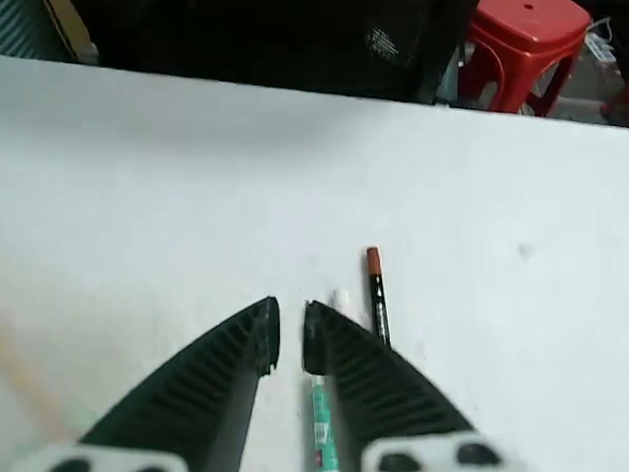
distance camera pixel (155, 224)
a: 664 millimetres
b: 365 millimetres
b
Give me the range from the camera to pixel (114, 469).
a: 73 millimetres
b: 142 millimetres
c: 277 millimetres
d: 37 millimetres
a
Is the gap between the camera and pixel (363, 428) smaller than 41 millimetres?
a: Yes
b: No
b
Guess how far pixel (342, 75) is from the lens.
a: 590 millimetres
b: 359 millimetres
a
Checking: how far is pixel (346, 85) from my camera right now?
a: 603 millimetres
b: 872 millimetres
a
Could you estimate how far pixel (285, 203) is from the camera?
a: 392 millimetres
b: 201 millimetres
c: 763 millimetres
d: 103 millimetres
a
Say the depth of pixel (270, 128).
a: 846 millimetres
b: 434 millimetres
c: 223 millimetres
b
